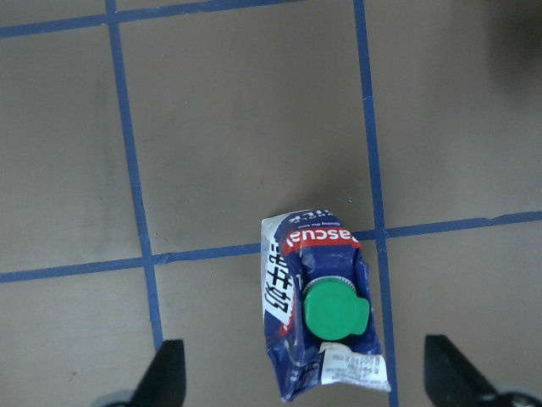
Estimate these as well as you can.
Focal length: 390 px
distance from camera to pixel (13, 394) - 41.2cm
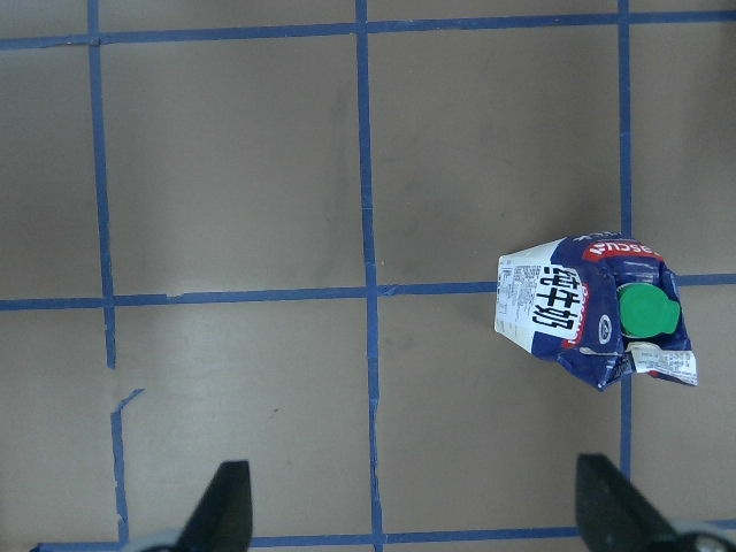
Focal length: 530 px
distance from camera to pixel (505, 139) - 48.7cm
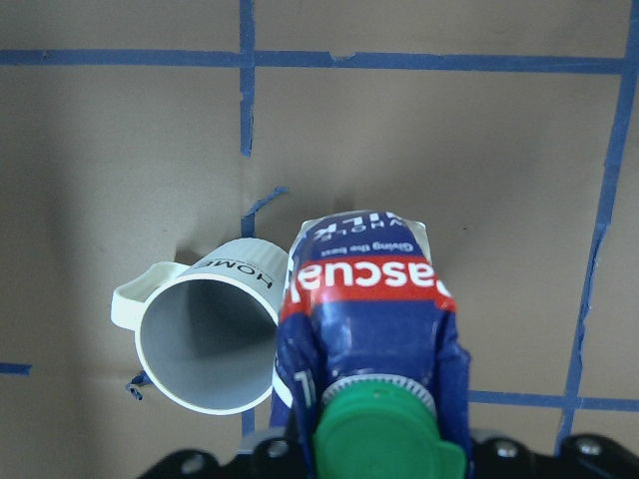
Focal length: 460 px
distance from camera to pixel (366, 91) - 30.5cm
